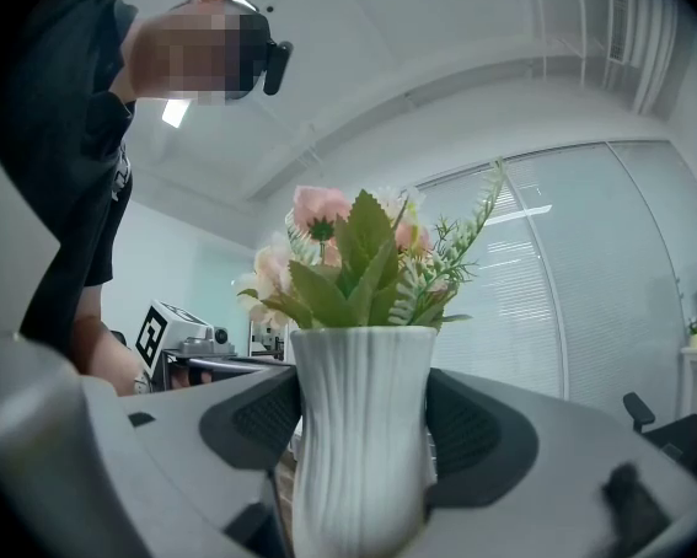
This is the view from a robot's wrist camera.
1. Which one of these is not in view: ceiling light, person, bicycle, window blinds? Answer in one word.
Bicycle
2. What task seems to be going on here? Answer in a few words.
Gripping a vase of flowers
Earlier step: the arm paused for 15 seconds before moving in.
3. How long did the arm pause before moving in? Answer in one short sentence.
The arm paused for 15 seconds.
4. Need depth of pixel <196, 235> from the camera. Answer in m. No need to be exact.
2.2
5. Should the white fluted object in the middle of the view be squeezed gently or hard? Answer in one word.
Gently
